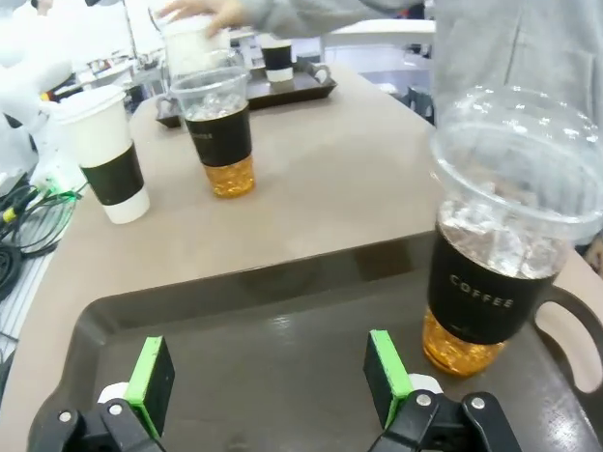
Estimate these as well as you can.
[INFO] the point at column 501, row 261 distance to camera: 13.8cm
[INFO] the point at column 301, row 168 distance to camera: 46.8cm
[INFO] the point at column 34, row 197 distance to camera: 69.2cm
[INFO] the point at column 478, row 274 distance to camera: 14.7cm
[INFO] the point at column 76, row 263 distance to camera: 35.8cm
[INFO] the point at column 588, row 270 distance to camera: 26.5cm
